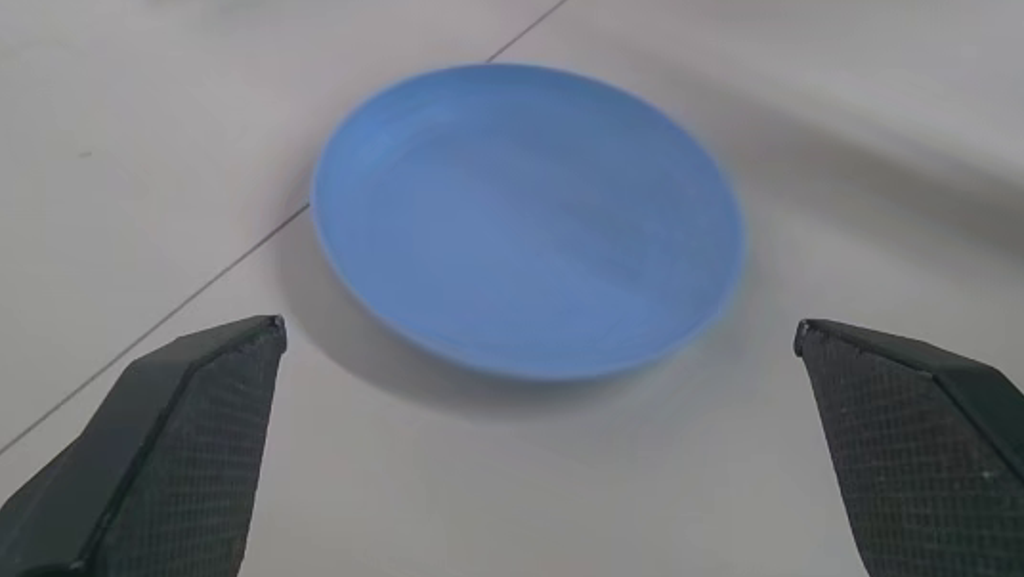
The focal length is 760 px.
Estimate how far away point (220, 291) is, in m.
0.322
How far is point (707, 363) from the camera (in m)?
0.318
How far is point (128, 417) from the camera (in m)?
0.070
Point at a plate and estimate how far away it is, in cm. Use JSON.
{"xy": [522, 216], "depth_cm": 35.8}
